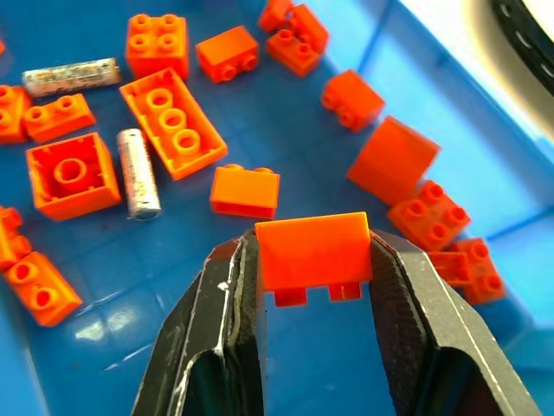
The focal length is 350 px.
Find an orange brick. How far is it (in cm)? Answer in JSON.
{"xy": [312, 250], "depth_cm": 9.1}
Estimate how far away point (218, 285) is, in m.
0.070
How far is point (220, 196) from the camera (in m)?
0.160
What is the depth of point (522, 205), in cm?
14.7
